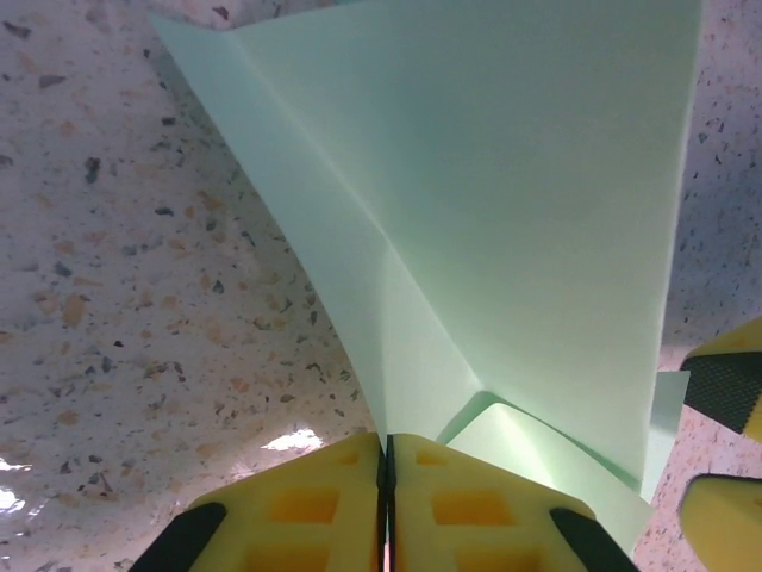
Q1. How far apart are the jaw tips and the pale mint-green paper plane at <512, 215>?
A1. 6.4 centimetres.

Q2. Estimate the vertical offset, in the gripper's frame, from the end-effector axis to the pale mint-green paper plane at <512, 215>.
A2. Up: 3.6 centimetres.

